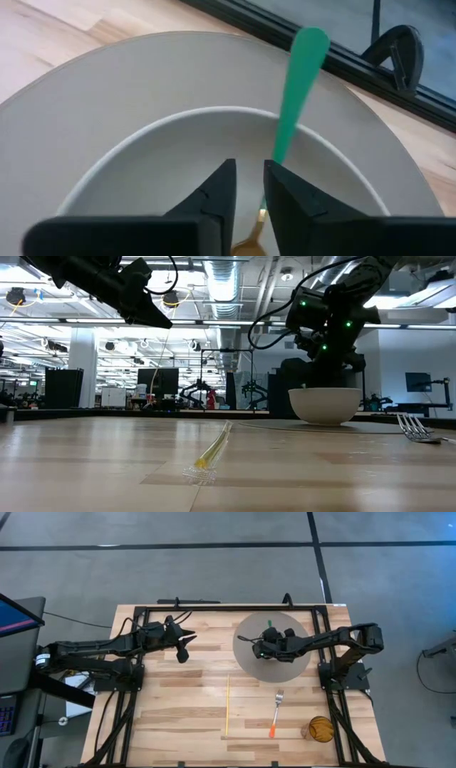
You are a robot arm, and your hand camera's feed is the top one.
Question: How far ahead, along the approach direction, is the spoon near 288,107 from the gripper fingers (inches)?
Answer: Still 0.8 inches.

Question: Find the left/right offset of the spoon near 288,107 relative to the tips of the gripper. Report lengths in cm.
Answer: Best guess: 2.1 centimetres to the right.

